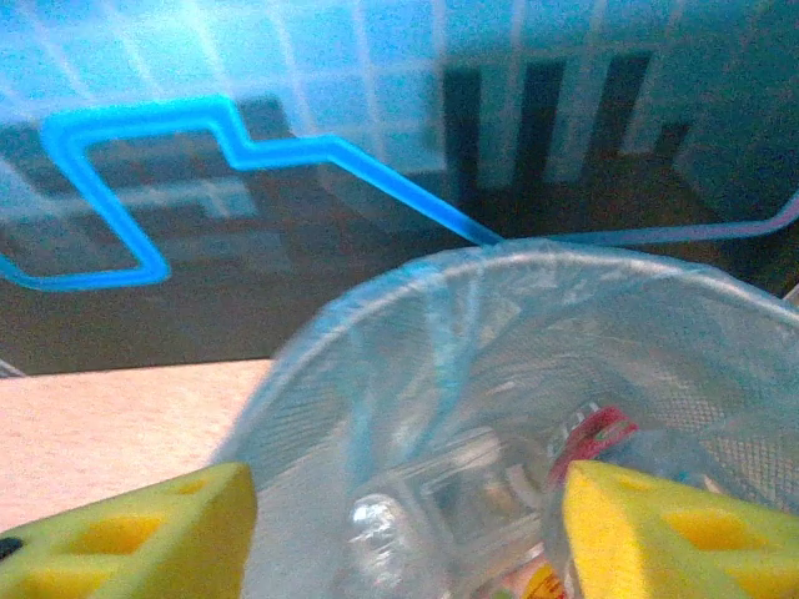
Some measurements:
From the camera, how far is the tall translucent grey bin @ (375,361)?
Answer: 7.7 inches
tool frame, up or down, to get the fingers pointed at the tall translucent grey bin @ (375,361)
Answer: Down
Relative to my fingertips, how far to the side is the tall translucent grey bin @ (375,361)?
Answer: Left: 0.5 inches
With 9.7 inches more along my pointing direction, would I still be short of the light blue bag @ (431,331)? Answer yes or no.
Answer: No
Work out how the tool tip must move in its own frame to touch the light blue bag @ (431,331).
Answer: Right: 0.4 inches; down: 1.1 inches; forward: 4.3 inches
